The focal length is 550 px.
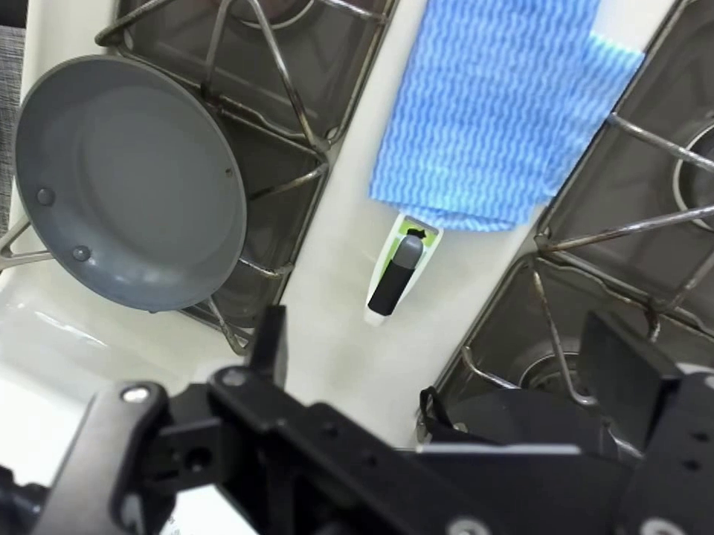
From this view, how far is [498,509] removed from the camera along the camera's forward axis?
0.08m

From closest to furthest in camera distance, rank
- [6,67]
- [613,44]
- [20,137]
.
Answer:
[613,44] < [20,137] < [6,67]

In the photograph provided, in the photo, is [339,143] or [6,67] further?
[6,67]

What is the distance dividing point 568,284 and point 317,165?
0.23 m

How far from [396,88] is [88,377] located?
1.375ft

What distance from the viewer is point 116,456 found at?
0.09 m

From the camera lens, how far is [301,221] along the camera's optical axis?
1.600 ft

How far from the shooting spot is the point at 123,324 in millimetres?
580

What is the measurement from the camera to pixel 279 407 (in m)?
0.10

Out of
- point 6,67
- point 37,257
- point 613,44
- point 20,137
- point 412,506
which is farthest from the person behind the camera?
point 6,67

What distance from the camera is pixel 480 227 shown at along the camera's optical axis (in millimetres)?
436

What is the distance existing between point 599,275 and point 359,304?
0.20m

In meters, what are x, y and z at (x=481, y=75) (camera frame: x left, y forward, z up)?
(-0.090, 0.403, 0.140)

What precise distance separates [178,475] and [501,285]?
1.312ft

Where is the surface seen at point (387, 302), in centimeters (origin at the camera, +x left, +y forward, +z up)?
(-2.3, 43.5, -2.7)

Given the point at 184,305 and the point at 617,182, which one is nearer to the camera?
the point at 617,182

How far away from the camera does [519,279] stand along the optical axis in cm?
46.8

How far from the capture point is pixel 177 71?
18.56 inches

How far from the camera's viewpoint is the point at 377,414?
0.56 metres

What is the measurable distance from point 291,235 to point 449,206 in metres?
0.15

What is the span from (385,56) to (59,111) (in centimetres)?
26.1

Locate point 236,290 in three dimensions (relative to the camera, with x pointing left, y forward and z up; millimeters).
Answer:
(120, 532, -23)

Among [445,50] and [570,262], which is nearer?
[445,50]
